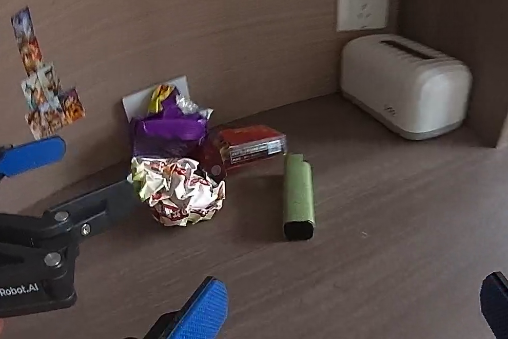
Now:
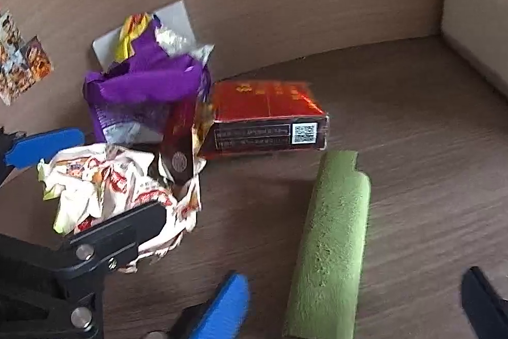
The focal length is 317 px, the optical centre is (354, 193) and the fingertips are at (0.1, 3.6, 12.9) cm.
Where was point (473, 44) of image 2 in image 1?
[358, 94]
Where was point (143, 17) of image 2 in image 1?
[168, 87]
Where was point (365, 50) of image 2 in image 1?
[297, 105]
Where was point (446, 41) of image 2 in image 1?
[343, 95]
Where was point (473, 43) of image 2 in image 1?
[358, 93]
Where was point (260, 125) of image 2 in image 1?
[251, 146]
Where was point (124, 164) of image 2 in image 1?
[183, 163]
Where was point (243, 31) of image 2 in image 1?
[222, 98]
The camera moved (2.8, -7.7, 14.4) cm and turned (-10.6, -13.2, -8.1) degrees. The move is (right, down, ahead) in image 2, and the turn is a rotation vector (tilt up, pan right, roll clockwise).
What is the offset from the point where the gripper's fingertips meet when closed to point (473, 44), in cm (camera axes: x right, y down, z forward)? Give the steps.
In image 1: (358, 94)
Lens distortion: too large to triangulate
Estimated depth ≈ 22.1 cm
Right of the camera ≈ 9.6 cm
Down from the camera ≈ -12.0 cm
Offset = (right, down, depth) - fingertips = (9.6, -12.0, 22.1) - (0.1, 3.6, 12.9) = (9.5, -15.6, 9.2) cm
Between the fingers? no
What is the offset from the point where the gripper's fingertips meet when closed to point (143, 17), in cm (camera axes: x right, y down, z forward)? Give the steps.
In image 1: (168, 87)
Lens distortion: too large to triangulate
Estimated depth ≈ 16.1 cm
Right of the camera ≈ -15.0 cm
Down from the camera ≈ -12.5 cm
Offset = (right, down, depth) - fingertips = (-15.0, -12.5, 16.1) - (0.1, 3.6, 12.9) = (-15.1, -16.1, 3.2) cm
Between the fingers? no
